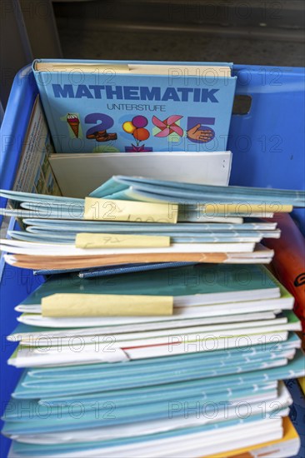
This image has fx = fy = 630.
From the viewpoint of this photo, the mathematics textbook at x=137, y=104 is 57 cm away.
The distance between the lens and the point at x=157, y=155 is 60 cm.
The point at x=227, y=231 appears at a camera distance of 47 cm.
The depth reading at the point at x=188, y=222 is 49 cm.
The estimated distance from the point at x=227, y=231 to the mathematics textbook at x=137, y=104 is 17 cm.
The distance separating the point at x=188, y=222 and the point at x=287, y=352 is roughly 13 cm.
